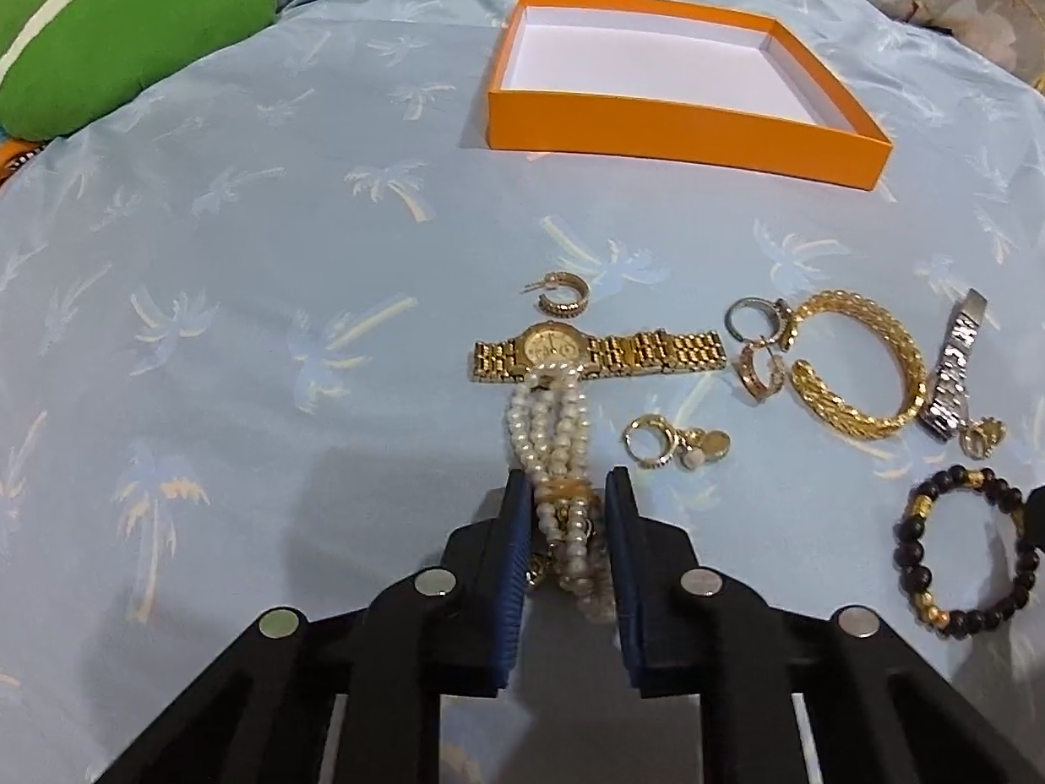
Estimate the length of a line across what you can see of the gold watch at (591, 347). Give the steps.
Physical size ≈ 7.8 cm
Opposite edges: (473, 354), (721, 341)
Apparent size = √((721 − 473)² + (354 − 341)²) = 248 px
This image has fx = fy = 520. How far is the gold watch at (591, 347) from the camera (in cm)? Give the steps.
Distance = focal length × physical size ÷ apparent size = 520 × 7.8 ÷ 248 = 16.4 cm
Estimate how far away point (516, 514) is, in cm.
10.3
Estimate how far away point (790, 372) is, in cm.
16.1
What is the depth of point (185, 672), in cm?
8.7
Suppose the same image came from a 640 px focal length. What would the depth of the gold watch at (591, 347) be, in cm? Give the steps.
Distance = focal length × physical size ÷ apparent size = 640 × 7.8 ÷ 248 = 20.1 cm
